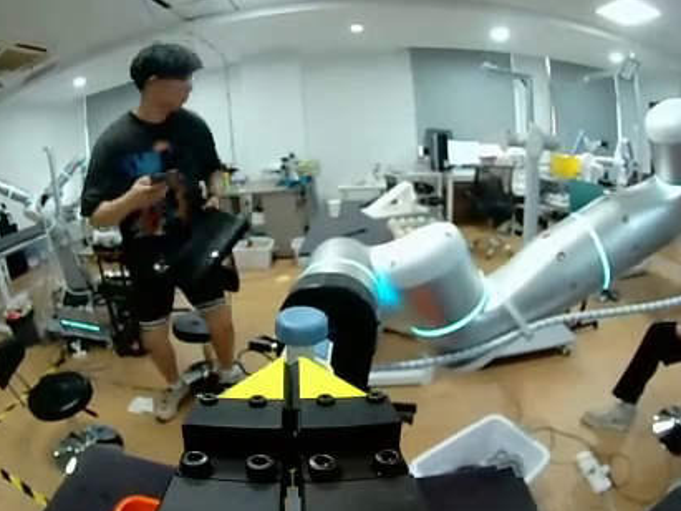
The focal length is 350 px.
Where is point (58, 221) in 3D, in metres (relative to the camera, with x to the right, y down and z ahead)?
(-2.019, -0.214, 1.940)

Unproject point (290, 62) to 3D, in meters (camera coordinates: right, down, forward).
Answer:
(-0.608, -2.611, 4.224)

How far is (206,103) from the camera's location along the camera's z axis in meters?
4.504

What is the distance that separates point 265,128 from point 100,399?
397.4 cm

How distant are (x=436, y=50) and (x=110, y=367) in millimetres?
5384

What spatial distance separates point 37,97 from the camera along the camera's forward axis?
3.315 meters

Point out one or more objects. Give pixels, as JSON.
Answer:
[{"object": "blue button", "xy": [304, 327]}]

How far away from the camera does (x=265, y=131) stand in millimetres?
4530

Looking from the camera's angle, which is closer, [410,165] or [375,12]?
[375,12]

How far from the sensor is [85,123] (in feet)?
14.706

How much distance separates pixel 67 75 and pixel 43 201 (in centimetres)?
229.1

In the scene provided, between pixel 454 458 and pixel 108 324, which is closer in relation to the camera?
pixel 454 458

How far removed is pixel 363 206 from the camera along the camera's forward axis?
2.338 m

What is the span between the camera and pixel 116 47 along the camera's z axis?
266.5cm

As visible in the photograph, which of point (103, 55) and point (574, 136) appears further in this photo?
point (574, 136)

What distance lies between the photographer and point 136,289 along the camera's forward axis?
1232 millimetres

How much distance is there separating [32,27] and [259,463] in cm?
352.8

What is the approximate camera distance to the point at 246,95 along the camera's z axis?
14.321 feet
